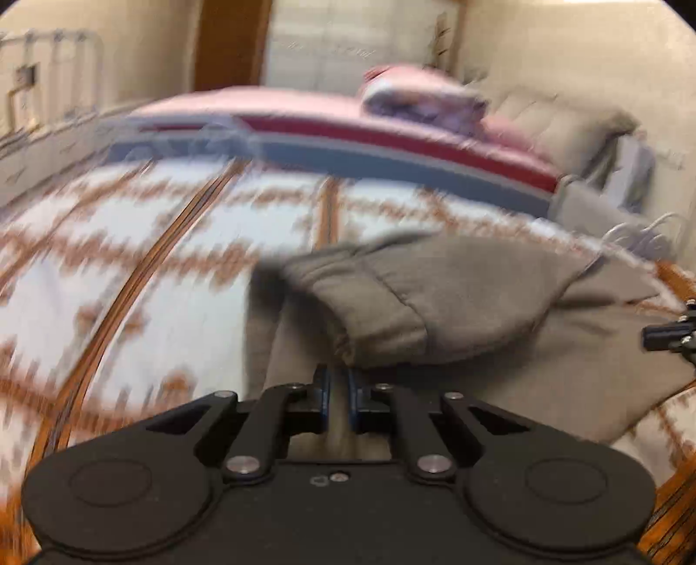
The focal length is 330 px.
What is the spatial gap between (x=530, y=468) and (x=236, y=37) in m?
4.495

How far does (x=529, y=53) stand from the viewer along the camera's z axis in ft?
5.512

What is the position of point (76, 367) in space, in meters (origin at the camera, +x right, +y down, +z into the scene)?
(-0.210, 0.057, 0.188)

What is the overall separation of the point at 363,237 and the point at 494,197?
1026 mm

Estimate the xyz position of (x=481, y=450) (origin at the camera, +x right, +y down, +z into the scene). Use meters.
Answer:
(0.032, 0.036, 0.064)

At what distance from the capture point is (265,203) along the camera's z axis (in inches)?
17.88

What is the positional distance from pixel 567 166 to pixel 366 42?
2.936 metres

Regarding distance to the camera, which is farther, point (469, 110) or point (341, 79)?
point (341, 79)

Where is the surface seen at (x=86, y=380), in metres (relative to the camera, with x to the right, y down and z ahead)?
(-0.194, 0.065, 0.183)

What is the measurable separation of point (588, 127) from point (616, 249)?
82.8cm

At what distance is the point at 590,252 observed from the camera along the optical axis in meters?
0.599

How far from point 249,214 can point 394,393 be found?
1.239ft

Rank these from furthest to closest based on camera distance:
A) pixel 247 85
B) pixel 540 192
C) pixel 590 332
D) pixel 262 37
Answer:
1. pixel 247 85
2. pixel 262 37
3. pixel 540 192
4. pixel 590 332

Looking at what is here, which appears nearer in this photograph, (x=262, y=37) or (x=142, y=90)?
(x=142, y=90)

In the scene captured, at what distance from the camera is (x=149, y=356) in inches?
8.46

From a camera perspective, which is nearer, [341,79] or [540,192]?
[540,192]

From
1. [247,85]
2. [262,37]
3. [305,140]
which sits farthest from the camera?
[247,85]

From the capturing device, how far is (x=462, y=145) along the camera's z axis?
1.112 metres

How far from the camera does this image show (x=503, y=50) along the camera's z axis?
6.587 ft

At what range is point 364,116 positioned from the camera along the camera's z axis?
116.4cm

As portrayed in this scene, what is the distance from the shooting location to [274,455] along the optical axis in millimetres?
64

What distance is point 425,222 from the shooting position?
0.495 meters

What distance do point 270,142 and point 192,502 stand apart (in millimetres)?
1158
